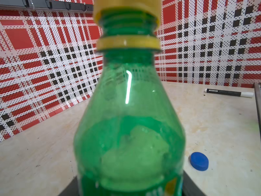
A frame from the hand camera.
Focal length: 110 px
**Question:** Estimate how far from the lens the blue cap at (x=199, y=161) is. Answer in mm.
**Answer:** 227 millimetres

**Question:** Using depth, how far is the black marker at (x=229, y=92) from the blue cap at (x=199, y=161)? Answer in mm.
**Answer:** 347 millimetres

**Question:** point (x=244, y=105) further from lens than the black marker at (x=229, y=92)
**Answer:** no

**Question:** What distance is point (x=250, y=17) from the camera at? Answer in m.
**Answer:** 0.413 metres

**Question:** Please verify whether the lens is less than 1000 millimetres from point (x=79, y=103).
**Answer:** yes

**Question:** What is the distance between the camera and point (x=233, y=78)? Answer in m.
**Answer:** 0.516 metres

